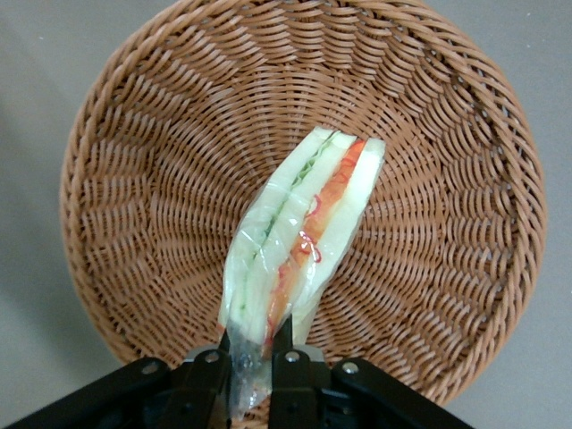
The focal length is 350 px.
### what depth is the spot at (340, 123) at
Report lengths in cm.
Approx. 23.4cm.

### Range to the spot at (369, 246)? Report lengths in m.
Approx. 0.248m.

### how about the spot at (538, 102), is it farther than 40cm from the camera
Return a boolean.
False

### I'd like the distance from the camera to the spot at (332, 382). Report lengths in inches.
Approx. 4.3in.

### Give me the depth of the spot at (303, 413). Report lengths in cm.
Approx. 8.5cm.

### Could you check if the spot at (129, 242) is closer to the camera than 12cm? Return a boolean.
False

